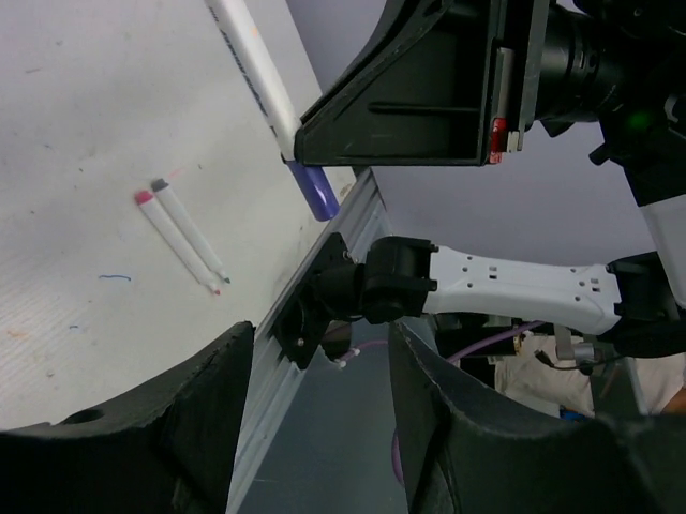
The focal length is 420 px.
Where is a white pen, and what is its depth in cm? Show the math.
Pixel: (161, 186)
Opposite edges: (155, 180), (222, 278)
Size in the image = √((222 − 155)² + (278 − 180)²) = 119 px
Actual size ≈ 10.4 cm
Depth = focal length × actual size / size in the image = 420 × 10.4 / 119 = 36.7 cm
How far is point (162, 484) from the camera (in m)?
0.07
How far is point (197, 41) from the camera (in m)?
0.41
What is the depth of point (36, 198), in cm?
26.0
